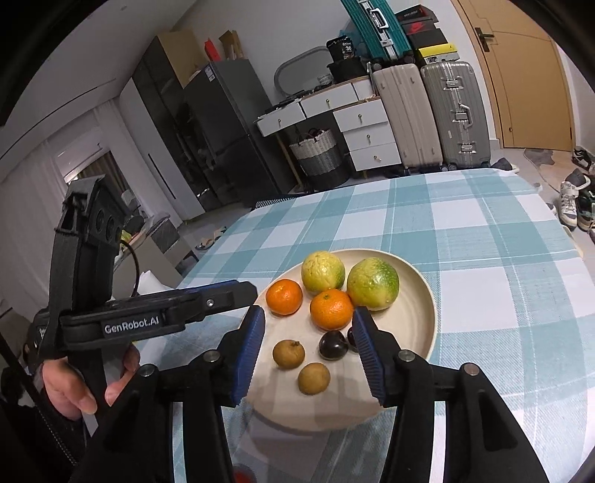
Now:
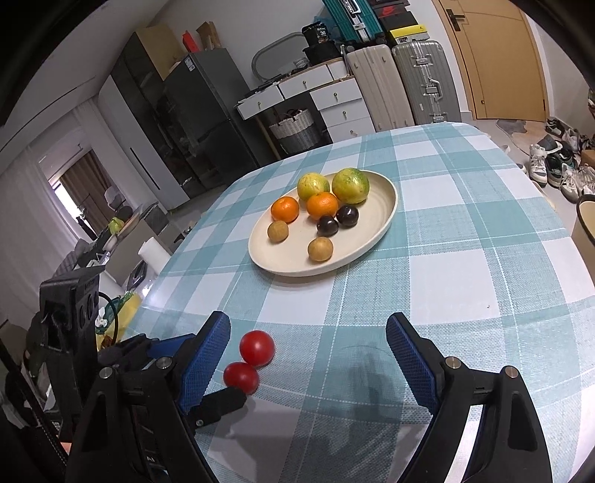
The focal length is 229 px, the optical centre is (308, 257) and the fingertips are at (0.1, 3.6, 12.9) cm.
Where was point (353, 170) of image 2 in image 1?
[378, 266]
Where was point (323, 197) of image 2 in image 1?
[333, 301]
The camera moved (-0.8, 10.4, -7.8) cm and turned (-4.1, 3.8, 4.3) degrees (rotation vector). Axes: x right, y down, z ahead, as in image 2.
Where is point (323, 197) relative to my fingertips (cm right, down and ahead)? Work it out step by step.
In image 1: (333, 301)
Lens distortion: small
Without the rotation = (333, 301) rotated by (4.1, -3.8, -4.3) degrees = (320, 283)
Parallax in y = 283 - 197 = 86 px
Pixels from centre = 283 - 257 = 26 px
Depth = (focal length · move down - pixels from centre · move ahead) / parallax = (229 · 10.4 - 26 · (-7.8)) / 86 = (2381.6 - (-202.8)) / 86 = 2584.4 / 86 = 30.1 cm
Right of the camera ≈ 2.1 cm
Down from the camera ≈ -8.1 cm
From the fingertips = (right, down, depth) - fingertips = (2.1, -8.1, 30.1) - (0.1, 3.6, 12.9) = (2.0, -11.7, 17.2) cm
Would the fingertips close on that exact spot? no
